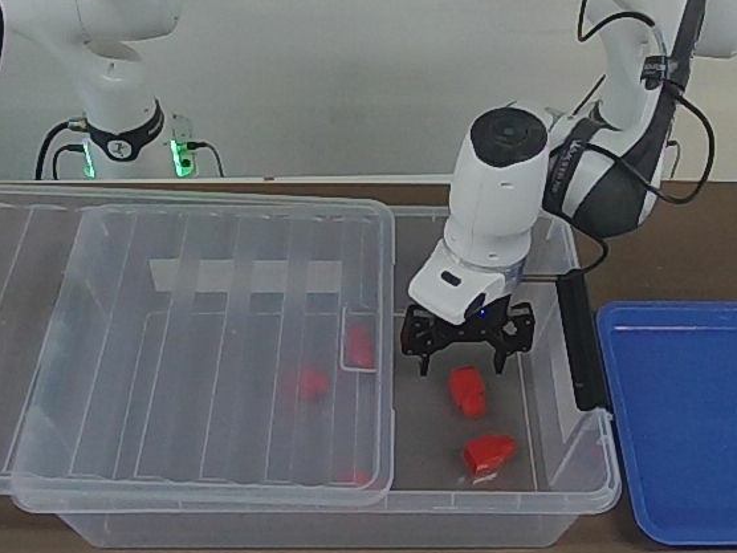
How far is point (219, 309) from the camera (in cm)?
88.2
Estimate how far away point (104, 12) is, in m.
1.089
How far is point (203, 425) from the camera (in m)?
0.787
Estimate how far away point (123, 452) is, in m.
0.766
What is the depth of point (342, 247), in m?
0.938
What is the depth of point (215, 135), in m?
1.951
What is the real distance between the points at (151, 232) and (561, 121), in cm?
47.5
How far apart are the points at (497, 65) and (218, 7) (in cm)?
62.0
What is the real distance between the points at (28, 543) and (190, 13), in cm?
119.2
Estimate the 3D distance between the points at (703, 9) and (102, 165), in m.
0.950
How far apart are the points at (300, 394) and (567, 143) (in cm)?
35.7
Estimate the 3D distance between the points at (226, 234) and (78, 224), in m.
0.171
